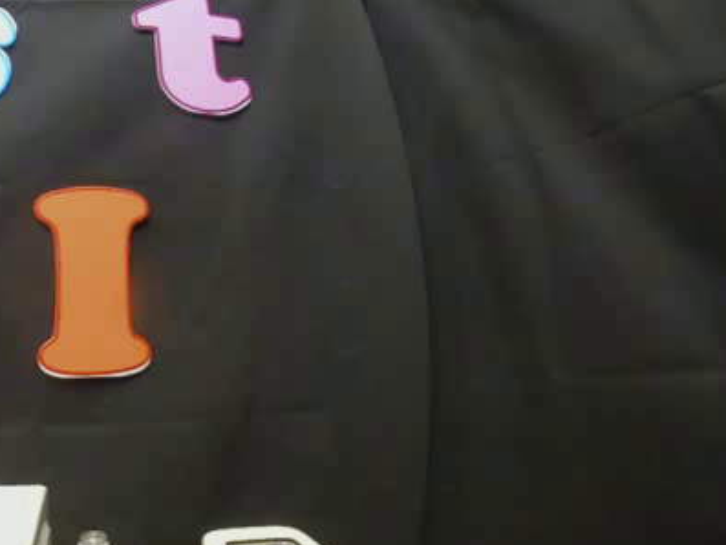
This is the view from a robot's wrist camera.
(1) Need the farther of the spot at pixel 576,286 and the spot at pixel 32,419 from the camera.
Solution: spot at pixel 576,286
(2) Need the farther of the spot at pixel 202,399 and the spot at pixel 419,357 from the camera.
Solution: spot at pixel 419,357
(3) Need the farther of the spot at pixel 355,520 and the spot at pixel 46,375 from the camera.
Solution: spot at pixel 355,520
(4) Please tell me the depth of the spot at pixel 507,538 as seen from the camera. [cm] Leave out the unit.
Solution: 80.8
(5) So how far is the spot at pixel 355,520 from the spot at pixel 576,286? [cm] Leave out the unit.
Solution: 52.2
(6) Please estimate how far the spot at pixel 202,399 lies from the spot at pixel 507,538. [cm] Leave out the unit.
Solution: 53.4
